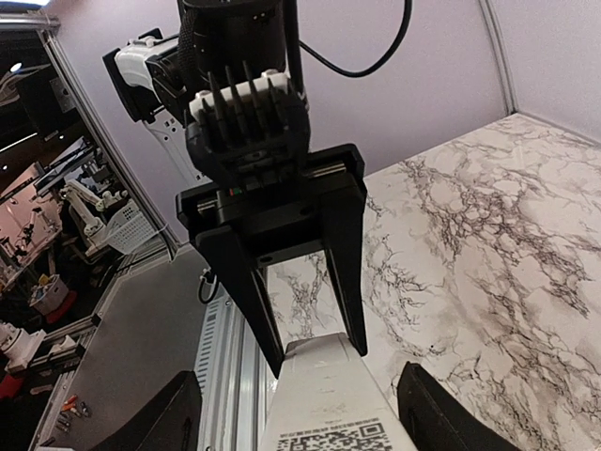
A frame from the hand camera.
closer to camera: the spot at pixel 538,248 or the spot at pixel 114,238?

spot at pixel 538,248

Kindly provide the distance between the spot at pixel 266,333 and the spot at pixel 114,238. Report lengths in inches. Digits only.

41.2

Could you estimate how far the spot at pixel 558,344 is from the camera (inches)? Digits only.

9.4

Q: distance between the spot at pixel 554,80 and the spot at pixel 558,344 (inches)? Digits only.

23.9

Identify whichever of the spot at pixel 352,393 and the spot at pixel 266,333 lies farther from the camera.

spot at pixel 266,333

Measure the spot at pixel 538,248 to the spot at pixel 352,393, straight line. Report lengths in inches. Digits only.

15.9

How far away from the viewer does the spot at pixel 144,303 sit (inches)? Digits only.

27.6

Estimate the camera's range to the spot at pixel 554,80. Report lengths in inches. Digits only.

20.1

